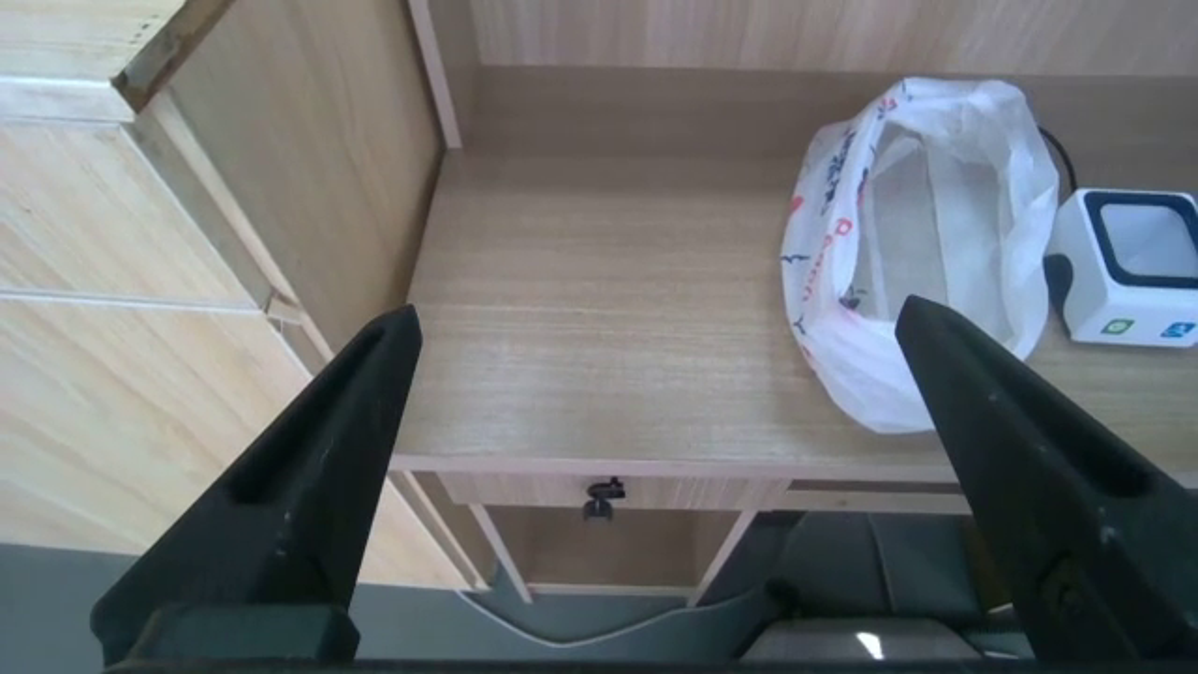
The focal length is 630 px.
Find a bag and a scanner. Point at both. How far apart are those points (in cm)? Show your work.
Bag: at (929, 214), depth ≈ 53.8 cm
Scanner: at (1133, 263), depth ≈ 44.3 cm
Gap in the image plane ≈ 11.0 cm
Depth gap = 53.8 - 44.3 = 9.5 cm
Distance = √(gap in the image plane² + depth gap²) = √(11.0² + 9.5²) = 14.5 cm
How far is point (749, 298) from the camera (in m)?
0.495
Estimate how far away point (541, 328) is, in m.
0.478
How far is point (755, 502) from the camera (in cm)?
52.8
